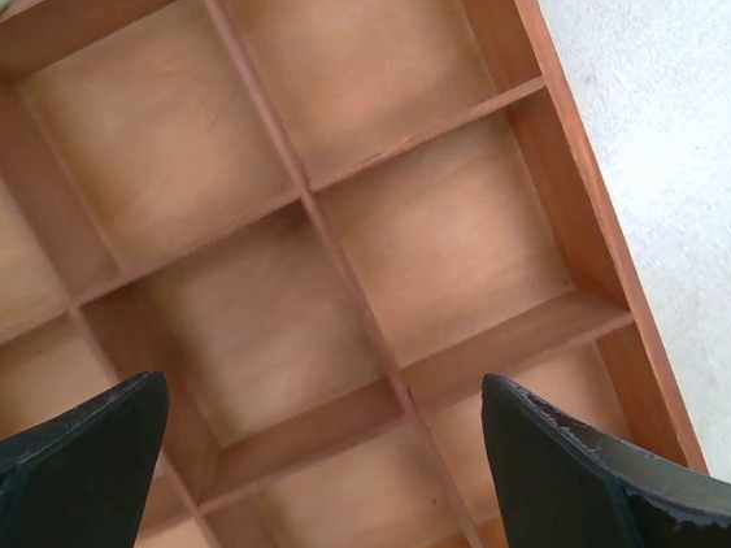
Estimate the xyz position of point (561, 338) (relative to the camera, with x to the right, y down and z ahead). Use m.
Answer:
(0.070, 0.023, 0.202)

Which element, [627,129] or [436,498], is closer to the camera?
[627,129]

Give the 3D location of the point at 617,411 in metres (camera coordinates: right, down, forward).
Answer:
(0.112, 0.061, 0.249)

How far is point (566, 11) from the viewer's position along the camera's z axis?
22.0 cm

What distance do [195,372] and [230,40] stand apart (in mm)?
130

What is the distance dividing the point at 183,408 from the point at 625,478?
7.10 inches

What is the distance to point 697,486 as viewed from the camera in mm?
77

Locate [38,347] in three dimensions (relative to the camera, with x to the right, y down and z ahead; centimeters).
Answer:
(-13.5, 3.0, 22.4)

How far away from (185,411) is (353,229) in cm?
10.0

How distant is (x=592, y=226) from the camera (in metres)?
0.20

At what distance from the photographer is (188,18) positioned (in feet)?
0.69

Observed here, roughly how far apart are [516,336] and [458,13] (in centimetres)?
12.6

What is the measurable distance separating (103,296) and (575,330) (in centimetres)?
17.0

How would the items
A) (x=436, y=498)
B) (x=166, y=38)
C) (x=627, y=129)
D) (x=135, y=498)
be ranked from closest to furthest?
(x=135, y=498) < (x=166, y=38) < (x=627, y=129) < (x=436, y=498)

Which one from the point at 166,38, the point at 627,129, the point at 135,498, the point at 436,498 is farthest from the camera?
the point at 436,498

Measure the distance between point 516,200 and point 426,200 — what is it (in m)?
0.04

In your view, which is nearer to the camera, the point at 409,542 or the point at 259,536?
the point at 259,536

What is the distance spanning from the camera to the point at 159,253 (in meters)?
0.22

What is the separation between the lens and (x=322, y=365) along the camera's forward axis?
235mm

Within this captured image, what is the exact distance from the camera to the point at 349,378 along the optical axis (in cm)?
23.7

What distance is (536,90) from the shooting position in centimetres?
18.1

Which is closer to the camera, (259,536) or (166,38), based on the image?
(166,38)

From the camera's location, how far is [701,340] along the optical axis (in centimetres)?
24.8
